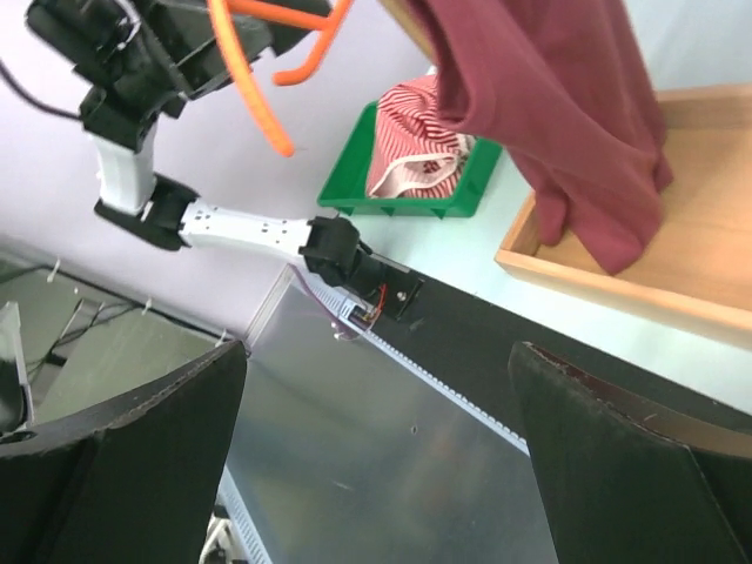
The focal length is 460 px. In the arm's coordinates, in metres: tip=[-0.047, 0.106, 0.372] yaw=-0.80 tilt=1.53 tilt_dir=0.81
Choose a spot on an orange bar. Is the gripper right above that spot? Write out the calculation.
Orange bar: at (317, 24)
Going straight down, the gripper lands at: (686, 498)
Offset right in the image ~ -0.007 m
Offset up in the image ~ 0.167 m
Image right, in the arm's axes = (cos(yaw), sin(yaw)) = (cos(-0.80), sin(-0.80)) = (0.697, -0.717)
Image up, in the arm's axes = (-sin(yaw), cos(yaw)) = (0.717, 0.697)
Move = offset right * image right + offset up * image up = -0.007 * (0.697, -0.717) + 0.167 * (0.717, 0.697) = (0.115, 0.121) m
Goal = tip + move = (-0.047, 0.106) + (0.115, 0.121) = (0.068, 0.227) m
Distance to move = sqrt(0.115**2 + 0.121**2) = 0.167 m
Lined up (within 0.02 m)? 0.167 >= 0.02, so no
